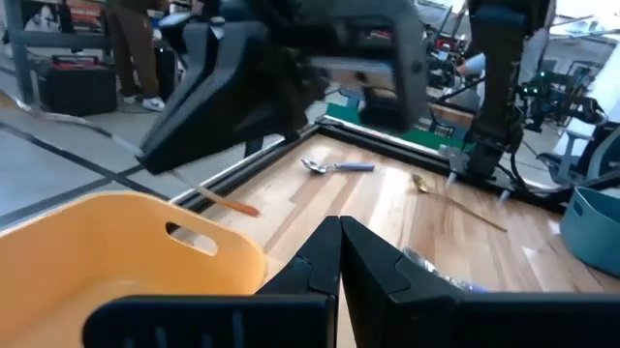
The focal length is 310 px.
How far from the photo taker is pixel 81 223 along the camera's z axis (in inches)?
8.70

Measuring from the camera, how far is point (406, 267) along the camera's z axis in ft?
0.22

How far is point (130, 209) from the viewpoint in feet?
0.79

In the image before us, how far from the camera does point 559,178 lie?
94.63 inches

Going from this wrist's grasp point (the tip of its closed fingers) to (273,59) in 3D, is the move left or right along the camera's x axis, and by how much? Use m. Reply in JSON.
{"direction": "left", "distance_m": 0.028}

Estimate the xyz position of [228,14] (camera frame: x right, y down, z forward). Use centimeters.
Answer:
(-4.2, -8.2, 15.8)

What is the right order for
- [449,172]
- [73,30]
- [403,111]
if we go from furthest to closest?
1. [73,30]
2. [449,172]
3. [403,111]

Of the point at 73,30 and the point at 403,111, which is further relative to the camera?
the point at 73,30

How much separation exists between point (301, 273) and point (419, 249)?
0.38 metres

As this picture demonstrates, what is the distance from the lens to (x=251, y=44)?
0.469 feet

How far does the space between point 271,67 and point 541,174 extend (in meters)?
3.59

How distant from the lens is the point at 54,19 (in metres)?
2.99

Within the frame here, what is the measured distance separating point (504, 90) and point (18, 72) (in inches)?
142.16

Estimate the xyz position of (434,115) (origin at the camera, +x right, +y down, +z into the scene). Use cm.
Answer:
(65.0, -32.6, 166.2)

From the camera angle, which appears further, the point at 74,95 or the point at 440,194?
the point at 74,95

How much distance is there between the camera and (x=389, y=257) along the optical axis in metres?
0.07

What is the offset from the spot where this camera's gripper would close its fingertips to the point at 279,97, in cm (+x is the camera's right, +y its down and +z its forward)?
(-2.6, -5.9, 4.7)

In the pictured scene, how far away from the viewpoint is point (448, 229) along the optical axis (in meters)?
0.47

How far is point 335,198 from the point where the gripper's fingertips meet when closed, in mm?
372

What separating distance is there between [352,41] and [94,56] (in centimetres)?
387.2

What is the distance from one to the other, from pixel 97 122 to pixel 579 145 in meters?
3.89

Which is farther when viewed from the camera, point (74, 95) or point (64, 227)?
point (74, 95)

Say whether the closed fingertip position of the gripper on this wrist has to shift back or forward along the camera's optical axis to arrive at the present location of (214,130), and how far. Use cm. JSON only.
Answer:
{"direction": "forward", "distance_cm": 4.4}

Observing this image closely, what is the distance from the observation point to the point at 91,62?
2824 mm

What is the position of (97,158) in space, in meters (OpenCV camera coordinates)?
(-1.479, -0.129, 2.142)

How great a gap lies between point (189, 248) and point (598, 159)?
2.92 metres

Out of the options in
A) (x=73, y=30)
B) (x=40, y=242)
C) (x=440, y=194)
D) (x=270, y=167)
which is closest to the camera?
(x=40, y=242)
